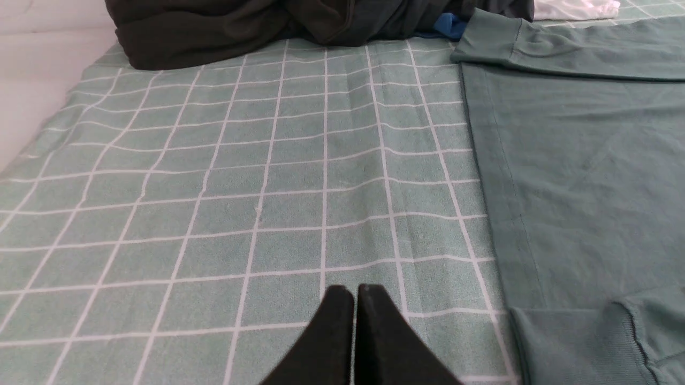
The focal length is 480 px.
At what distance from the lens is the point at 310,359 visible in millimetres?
81

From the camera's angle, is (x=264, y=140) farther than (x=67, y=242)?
Yes

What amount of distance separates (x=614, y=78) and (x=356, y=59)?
0.844ft

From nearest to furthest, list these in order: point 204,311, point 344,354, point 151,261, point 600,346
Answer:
1. point 344,354
2. point 600,346
3. point 204,311
4. point 151,261

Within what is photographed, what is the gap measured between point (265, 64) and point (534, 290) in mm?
394

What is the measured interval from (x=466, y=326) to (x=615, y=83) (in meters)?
0.317

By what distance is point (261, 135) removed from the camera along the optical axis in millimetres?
429

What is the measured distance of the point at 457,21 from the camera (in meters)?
0.544

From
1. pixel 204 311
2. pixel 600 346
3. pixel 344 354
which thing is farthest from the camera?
pixel 204 311

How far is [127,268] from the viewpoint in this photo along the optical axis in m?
0.315

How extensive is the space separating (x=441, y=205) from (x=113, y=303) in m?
0.218

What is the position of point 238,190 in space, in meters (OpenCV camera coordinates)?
(-0.081, -0.006, 0.369)

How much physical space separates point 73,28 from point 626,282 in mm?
794

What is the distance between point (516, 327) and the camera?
0.252 m

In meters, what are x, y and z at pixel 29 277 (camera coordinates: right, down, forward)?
(-0.205, 0.052, 0.315)

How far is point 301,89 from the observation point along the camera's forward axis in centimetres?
49.4

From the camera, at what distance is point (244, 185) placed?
37.3cm

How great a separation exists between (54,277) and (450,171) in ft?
0.924

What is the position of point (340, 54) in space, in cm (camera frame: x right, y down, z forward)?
(-0.5, -16.5, 55.4)

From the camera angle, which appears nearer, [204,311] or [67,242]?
[204,311]

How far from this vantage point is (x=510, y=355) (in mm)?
242

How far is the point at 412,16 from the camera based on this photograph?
0.545 meters

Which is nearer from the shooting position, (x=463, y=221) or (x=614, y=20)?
(x=463, y=221)
